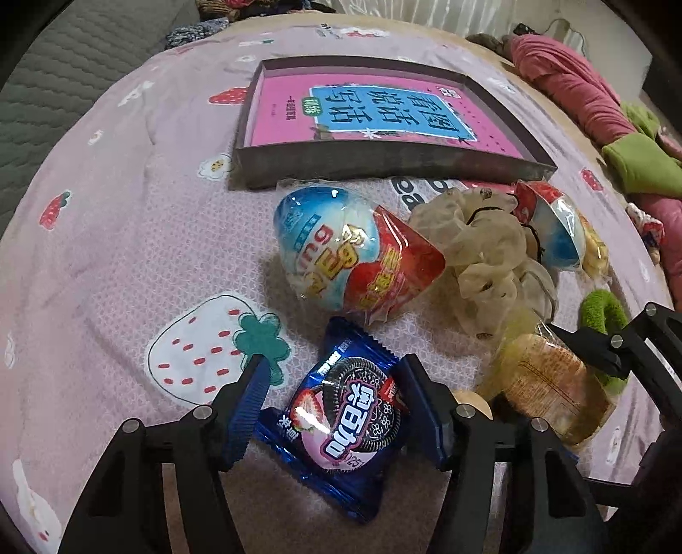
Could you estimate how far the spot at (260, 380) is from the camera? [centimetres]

about 10.2cm

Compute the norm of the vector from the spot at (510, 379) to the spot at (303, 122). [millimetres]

about 252mm

